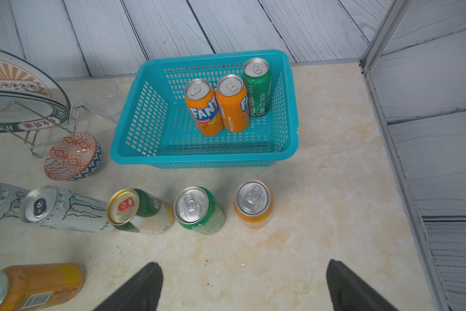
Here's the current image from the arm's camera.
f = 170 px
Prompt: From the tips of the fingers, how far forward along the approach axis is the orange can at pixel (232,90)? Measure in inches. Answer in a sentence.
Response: I'd say 11.7 in.

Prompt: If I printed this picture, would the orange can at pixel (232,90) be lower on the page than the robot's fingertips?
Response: No.

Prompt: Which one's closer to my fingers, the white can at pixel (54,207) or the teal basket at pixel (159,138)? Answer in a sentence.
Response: The white can is the nearer one.

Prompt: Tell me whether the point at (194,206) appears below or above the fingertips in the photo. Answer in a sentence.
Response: In the photo, the point at (194,206) is above the fingertips.

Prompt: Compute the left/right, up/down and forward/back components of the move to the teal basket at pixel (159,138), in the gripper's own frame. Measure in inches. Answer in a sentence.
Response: You'd move 8.5 in left, 2.0 in down and 13.9 in forward.

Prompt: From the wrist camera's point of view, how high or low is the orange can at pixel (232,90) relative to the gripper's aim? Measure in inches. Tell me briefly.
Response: Around 2.3 in up, I think.

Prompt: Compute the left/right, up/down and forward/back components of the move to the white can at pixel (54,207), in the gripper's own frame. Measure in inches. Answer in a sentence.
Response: The fingertips will meet the white can at pixel (54,207) after a gripper-frame move of 10.8 in left, 2.8 in down and 5.2 in forward.

